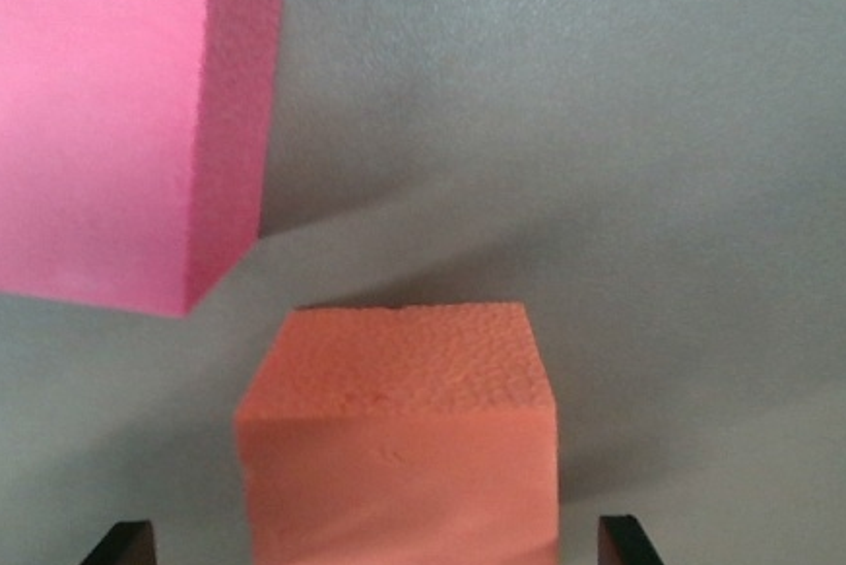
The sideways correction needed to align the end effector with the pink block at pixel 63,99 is 4.9 cm left.
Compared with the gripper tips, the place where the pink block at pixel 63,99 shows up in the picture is higher.
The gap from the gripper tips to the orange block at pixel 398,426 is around 4.2 cm.
